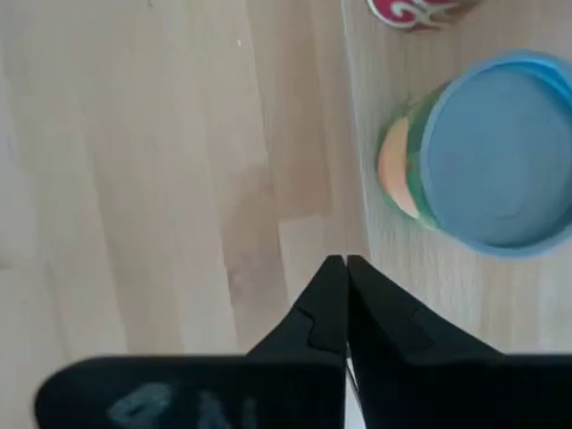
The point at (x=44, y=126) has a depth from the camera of 0.305 m.
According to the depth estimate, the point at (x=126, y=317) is 0.326 m from the camera.
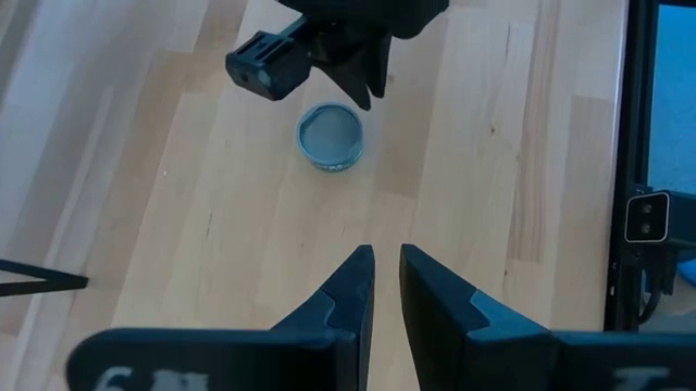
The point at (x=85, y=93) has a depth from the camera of 0.409 m.
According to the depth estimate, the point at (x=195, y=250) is 0.365 m from the camera.
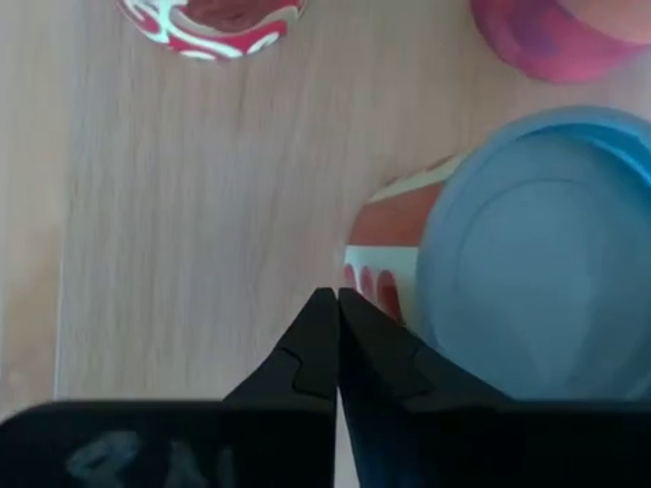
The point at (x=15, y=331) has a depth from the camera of 0.244 m.
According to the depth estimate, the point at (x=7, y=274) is 0.243 m from the camera.
